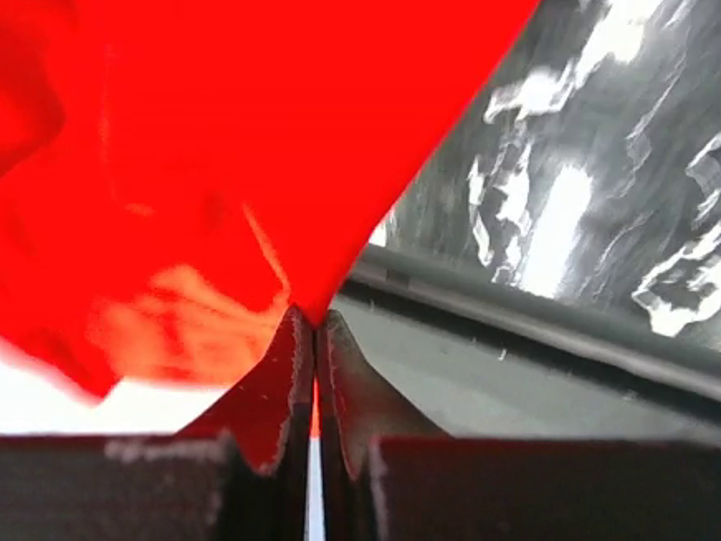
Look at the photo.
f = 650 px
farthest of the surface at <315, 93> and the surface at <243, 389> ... surface at <315, 93>
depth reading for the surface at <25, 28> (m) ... 0.190
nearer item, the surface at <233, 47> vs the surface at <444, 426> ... surface at <233, 47>
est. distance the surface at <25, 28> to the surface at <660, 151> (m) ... 0.190
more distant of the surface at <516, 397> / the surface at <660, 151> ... surface at <516, 397>
